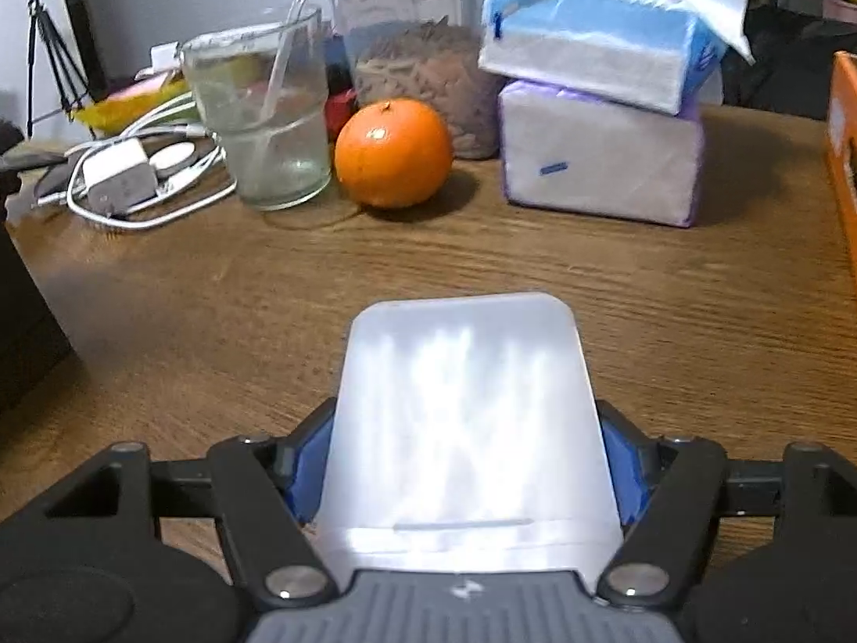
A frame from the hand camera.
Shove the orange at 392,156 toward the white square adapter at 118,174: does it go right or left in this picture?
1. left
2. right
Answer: 1. left
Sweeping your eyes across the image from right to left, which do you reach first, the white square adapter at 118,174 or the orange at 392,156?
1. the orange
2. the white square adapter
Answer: 1. the orange
